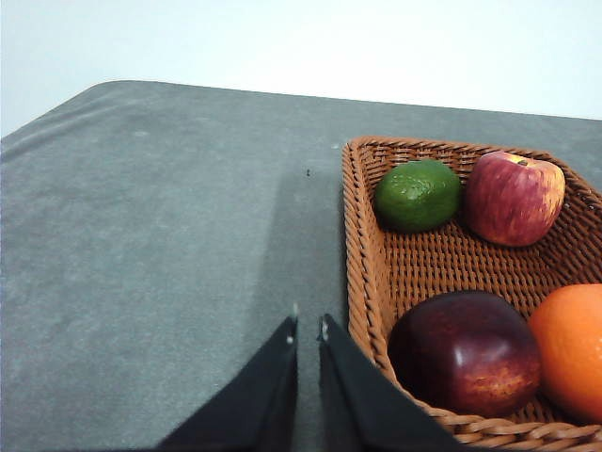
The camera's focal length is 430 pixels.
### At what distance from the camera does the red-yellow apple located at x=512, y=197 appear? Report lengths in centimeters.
31.8 cm

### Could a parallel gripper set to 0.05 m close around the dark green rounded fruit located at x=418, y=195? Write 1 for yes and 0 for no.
0

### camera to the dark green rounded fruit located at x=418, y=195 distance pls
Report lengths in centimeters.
33.0 cm

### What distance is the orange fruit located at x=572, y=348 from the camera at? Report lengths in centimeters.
20.1 cm

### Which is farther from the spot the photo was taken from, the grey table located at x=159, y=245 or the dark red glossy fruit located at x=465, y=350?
the grey table

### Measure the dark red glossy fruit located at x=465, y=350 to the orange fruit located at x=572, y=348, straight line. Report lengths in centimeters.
5.6 cm

